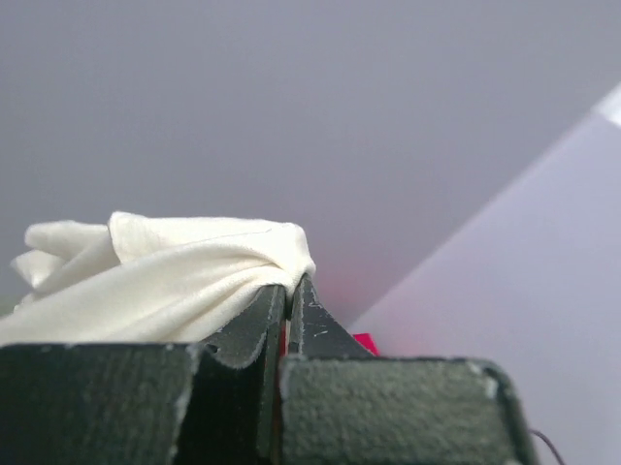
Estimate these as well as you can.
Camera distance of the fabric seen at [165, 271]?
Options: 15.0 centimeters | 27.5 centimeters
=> 15.0 centimeters
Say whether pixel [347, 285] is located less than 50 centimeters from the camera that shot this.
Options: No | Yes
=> No
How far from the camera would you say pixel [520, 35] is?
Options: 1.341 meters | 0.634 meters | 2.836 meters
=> 0.634 meters
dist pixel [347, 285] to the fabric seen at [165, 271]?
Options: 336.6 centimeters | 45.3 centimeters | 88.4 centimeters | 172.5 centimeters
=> 88.4 centimeters
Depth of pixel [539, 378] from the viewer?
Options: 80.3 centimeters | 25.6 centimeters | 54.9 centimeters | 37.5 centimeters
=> 80.3 centimeters
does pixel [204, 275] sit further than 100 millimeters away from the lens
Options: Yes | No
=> Yes
